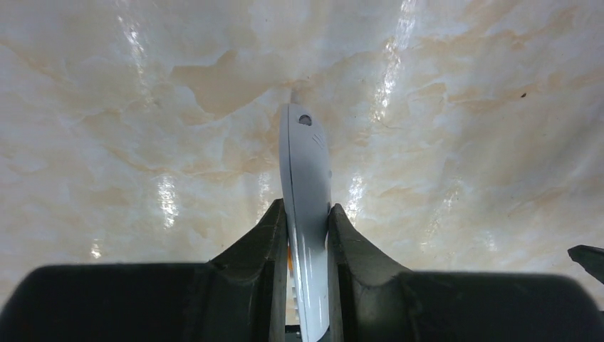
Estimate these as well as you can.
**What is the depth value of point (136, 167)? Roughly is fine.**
approximately 167 millimeters

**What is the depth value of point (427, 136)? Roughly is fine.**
approximately 173 millimeters

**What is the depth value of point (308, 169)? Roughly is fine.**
approximately 124 millimeters

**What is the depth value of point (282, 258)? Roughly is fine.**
approximately 115 millimeters

